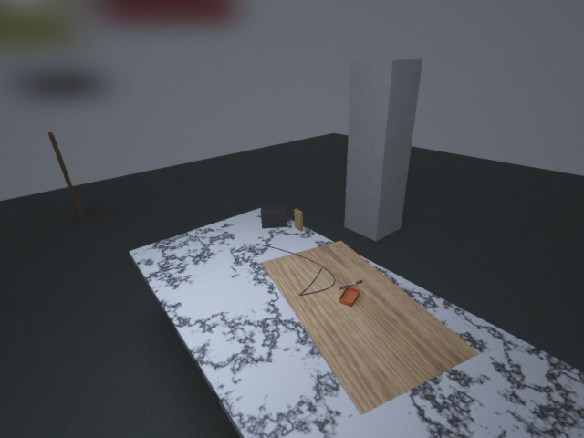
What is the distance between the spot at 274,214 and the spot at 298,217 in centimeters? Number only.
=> 10.6
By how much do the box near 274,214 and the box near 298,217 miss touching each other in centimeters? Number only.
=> 3.6
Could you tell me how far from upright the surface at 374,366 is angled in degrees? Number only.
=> 90
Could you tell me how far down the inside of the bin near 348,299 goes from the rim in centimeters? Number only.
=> 1.2
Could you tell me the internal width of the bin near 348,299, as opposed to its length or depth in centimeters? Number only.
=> 3.8
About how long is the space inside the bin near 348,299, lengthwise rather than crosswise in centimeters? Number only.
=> 6.1
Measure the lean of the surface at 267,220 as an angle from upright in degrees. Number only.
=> 0
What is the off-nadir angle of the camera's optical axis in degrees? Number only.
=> 64
